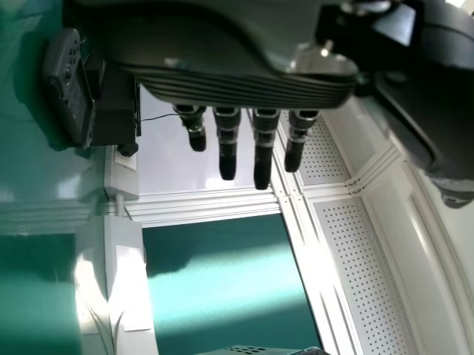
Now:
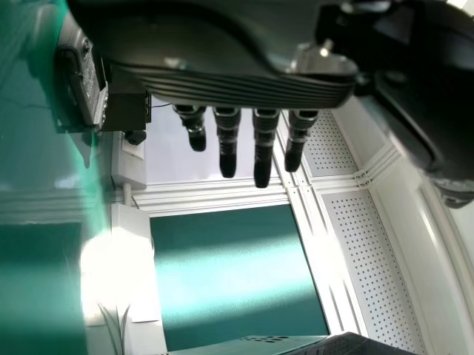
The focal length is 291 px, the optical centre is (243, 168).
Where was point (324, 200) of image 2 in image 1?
[316, 209]
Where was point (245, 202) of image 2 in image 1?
[237, 211]
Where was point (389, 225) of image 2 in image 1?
[381, 232]
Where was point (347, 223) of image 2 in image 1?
[339, 231]
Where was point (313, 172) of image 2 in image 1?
[305, 181]
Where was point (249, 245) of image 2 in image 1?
[240, 255]
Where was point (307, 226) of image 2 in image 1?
[298, 235]
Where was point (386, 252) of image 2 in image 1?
[378, 260]
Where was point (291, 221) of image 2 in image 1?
[282, 230]
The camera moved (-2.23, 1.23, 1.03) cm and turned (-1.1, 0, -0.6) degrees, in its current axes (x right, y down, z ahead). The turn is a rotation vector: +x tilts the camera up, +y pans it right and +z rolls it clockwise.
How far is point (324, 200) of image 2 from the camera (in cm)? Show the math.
Match in image 1: (316, 209)
Lens distortion: small
With the camera's turn undone = (316, 209) rotated by (1.1, 0, 0.6) degrees = (315, 204)
Disparity in x = 315 - 324 = -9 px, too small to triangulate
Depth ≈ 80.5 cm
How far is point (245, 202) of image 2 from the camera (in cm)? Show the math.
Match in image 1: (237, 211)
Lens distortion: small
With the camera's turn undone = (237, 211) rotated by (1.1, 0, 0.6) degrees = (237, 205)
Disparity in x = 237 - 245 = -8 px, too small to triangulate
Depth ≈ 73.8 cm
